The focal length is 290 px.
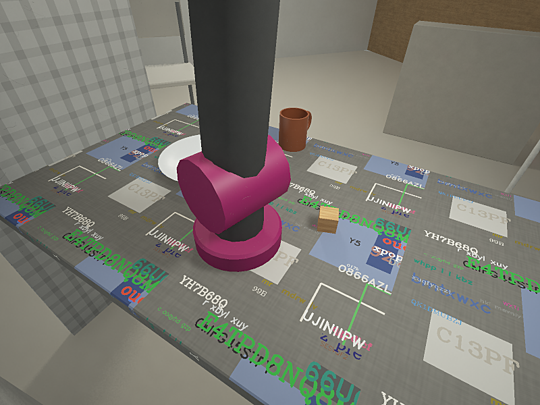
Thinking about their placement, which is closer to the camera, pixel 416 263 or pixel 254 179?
pixel 254 179

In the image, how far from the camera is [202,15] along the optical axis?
231 millimetres

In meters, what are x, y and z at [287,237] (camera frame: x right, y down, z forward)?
(0.028, 0.056, 0.465)

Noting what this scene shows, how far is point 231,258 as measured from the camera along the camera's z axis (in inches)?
15.36

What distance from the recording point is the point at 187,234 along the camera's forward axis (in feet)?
1.528

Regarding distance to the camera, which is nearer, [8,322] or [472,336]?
[472,336]

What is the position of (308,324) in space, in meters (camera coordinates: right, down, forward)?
(0.047, 0.149, 0.355)

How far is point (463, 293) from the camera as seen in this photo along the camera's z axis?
0.391m

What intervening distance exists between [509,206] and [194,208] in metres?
0.560

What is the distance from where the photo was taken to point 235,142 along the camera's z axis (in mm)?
304

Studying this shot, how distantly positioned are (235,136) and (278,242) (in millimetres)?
188

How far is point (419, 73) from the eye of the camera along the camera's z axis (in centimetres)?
195.5

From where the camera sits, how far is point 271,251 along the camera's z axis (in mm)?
414

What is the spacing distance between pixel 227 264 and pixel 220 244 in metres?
0.030

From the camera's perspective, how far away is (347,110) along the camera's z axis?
263.6 cm

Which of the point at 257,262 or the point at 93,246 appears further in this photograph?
the point at 93,246

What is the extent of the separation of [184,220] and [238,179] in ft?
0.650
